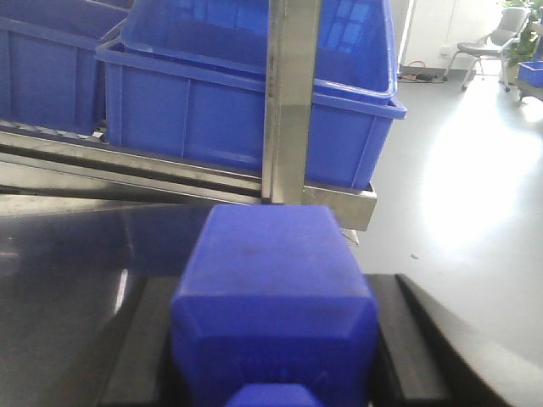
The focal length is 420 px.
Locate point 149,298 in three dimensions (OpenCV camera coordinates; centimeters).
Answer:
(-2.7, 2.5, 9.4)

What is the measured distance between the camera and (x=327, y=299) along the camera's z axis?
0.260ft

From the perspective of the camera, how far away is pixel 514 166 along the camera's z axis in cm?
250.0

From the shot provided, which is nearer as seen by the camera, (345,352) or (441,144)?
(345,352)

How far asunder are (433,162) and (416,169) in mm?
167

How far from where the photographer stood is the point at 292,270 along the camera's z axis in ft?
0.29

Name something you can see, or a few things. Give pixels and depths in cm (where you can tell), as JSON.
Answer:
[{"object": "blue bin", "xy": [255, 102], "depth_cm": 64.7}, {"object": "chair", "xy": [492, 43]}]

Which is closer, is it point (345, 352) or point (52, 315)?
point (345, 352)

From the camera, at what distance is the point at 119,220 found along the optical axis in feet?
1.92

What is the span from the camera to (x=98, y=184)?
647 mm

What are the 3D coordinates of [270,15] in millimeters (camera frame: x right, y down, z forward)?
(-2, -212, 515)

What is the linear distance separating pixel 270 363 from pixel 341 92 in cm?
59.8

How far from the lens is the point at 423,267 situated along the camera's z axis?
5.468 ft

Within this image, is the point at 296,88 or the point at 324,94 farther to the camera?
the point at 324,94

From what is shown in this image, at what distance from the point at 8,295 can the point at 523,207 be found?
7.378 feet

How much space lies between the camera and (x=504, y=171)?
2.44 meters

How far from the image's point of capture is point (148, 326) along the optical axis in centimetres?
8.6

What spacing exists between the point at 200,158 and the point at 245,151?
7.6cm
